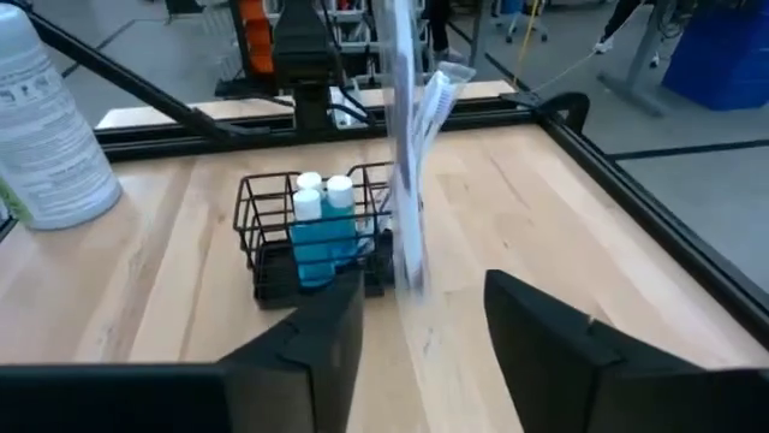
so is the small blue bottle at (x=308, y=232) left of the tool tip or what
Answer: yes
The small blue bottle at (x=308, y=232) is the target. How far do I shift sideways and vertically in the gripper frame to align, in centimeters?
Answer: Move the gripper 7.6 centimeters to the left and 6.8 centimeters down.
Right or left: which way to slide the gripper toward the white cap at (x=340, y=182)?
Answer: Should be left.
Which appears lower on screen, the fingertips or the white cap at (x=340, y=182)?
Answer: In the picture, the fingertips appear lower than the white cap at (x=340, y=182).
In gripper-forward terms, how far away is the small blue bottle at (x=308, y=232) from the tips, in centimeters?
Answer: 20.0 centimeters along the approach axis.
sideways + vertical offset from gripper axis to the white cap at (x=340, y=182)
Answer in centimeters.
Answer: Aligning the claw with the white cap at (x=340, y=182) in gripper coordinates takes 5.1 centimeters to the left and 3.3 centimeters down.
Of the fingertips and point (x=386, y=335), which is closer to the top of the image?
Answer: The fingertips are nearer the top of the image than point (x=386, y=335).
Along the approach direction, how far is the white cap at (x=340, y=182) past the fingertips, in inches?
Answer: Around 9.1 inches to go.
